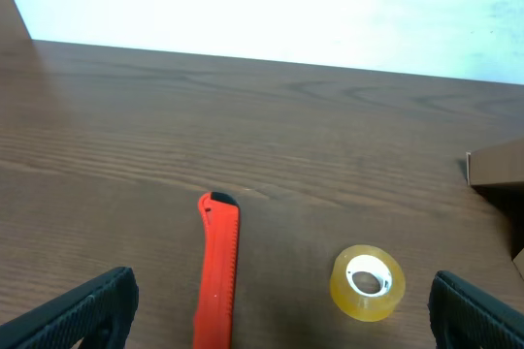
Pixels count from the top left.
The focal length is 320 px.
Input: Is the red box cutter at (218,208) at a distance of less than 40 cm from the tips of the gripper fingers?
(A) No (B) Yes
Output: (B)
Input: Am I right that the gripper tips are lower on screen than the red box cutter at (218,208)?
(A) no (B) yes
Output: (B)
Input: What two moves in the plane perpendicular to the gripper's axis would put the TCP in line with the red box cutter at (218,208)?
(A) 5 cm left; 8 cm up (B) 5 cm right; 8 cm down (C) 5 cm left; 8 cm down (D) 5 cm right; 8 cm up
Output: (C)
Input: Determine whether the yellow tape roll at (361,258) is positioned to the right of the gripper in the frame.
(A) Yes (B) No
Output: (A)
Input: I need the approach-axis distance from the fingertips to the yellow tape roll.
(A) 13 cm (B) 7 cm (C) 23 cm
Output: (A)
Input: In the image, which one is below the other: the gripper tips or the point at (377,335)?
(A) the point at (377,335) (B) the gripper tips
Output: (A)
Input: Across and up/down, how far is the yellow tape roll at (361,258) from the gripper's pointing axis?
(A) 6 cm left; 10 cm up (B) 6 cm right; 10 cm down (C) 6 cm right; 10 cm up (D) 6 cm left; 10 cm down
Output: (B)
